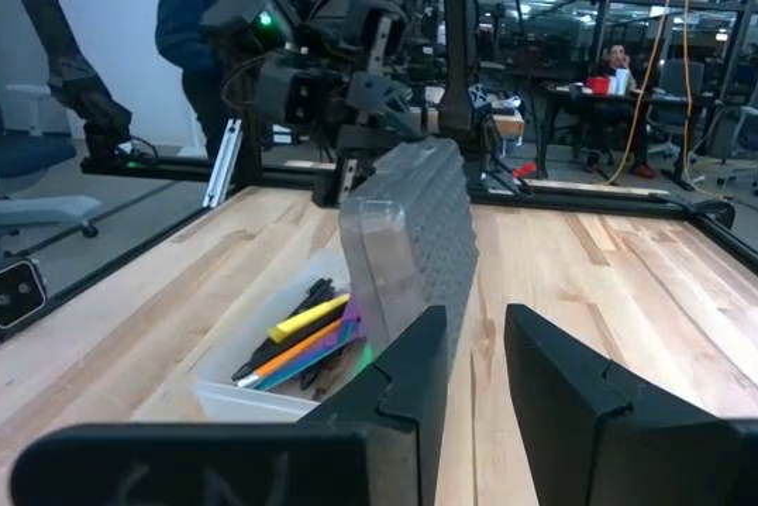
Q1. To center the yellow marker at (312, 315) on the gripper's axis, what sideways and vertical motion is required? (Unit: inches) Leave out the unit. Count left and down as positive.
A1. +4.6, +4.6

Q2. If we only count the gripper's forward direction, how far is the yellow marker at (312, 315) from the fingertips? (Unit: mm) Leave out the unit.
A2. 228

